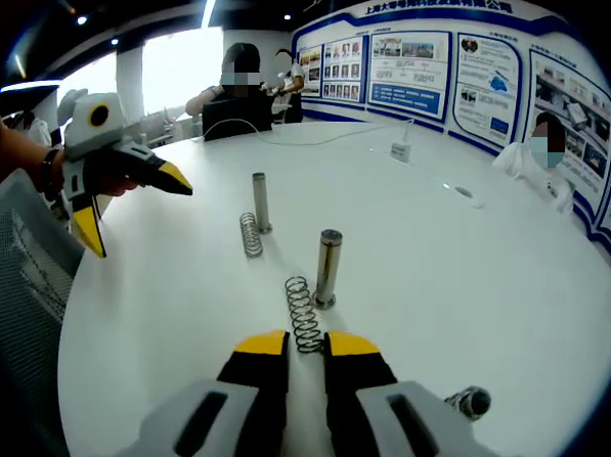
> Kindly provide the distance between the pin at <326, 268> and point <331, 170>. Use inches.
Roughly 10.4 inches
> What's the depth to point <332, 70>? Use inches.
Roughly 110.7 inches
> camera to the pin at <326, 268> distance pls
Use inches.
Roughly 4.7 inches
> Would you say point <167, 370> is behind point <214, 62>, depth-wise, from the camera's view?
No
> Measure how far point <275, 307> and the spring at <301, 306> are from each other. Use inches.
Roughly 0.7 inches
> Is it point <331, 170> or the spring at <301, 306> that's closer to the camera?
The spring at <301, 306>
